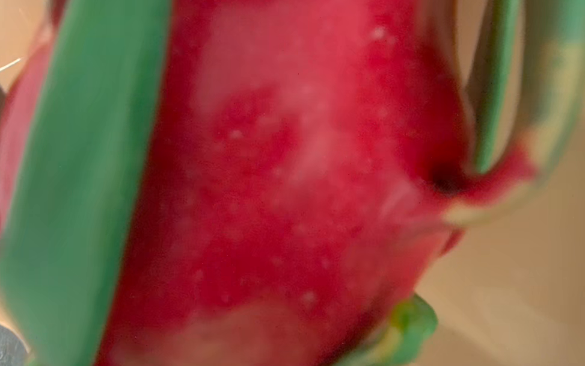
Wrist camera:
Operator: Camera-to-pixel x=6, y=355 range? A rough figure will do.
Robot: Roughly 10 inches.
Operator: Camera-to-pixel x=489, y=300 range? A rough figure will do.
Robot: Roughly 5 inches.
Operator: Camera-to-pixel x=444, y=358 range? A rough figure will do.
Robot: Roughly 5 inches.
